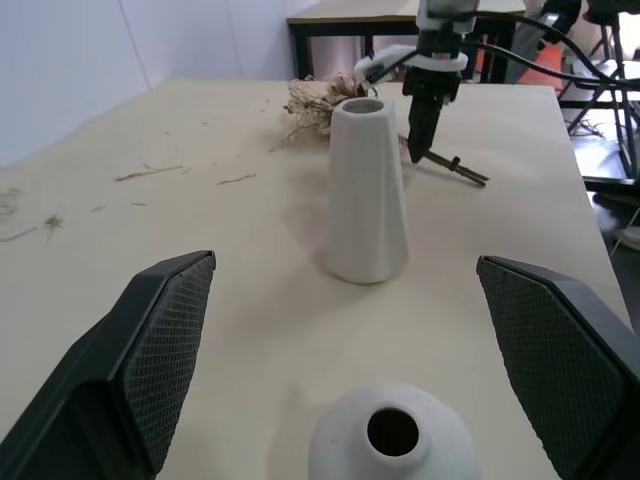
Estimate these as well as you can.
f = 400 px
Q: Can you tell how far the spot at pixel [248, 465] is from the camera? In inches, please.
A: about 8.3 inches
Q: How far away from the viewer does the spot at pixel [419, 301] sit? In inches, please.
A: about 11.5 inches
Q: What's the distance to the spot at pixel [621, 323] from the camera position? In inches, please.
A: about 2.6 inches
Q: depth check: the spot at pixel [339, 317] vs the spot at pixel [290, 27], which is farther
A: the spot at pixel [290, 27]
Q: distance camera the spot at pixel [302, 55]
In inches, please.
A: about 49.0 inches
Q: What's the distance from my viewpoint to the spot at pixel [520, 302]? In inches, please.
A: about 3.3 inches
